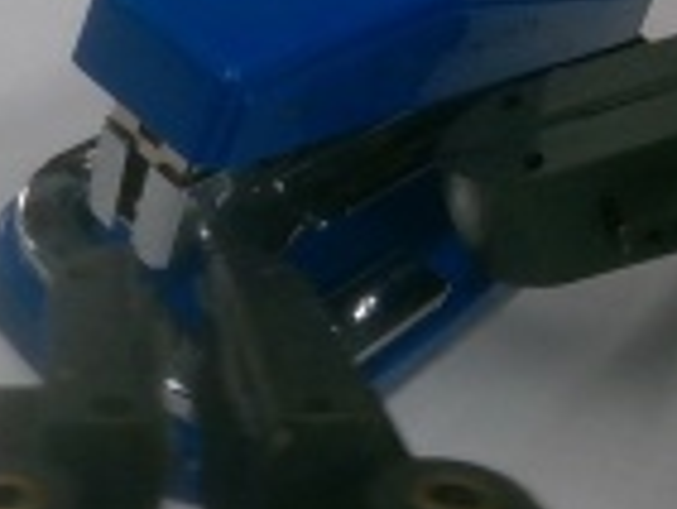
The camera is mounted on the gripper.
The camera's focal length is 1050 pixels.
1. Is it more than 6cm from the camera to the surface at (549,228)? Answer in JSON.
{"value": true}
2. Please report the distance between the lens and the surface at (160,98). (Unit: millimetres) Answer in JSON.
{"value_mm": 111}
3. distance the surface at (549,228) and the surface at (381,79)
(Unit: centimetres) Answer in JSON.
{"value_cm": 3.0}
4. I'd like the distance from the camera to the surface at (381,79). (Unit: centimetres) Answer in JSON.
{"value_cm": 12.9}
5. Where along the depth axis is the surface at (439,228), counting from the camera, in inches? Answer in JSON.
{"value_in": 6.5}
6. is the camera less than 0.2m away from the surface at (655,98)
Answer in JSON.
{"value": true}
